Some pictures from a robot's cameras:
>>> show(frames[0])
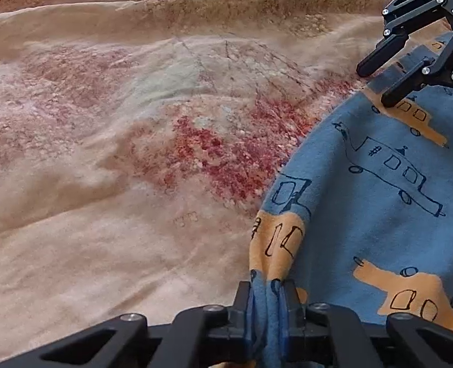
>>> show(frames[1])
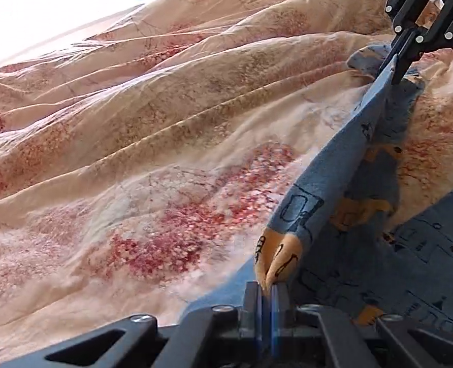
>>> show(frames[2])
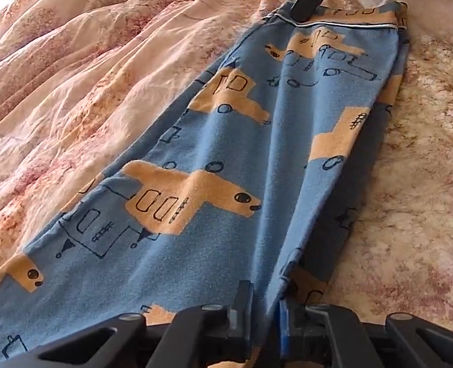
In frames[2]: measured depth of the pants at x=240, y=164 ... 0.221 meters
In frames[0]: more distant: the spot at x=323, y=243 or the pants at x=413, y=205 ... The pants at x=413, y=205
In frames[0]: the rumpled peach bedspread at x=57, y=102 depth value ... 0.226 meters
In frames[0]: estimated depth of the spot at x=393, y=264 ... 0.188 meters
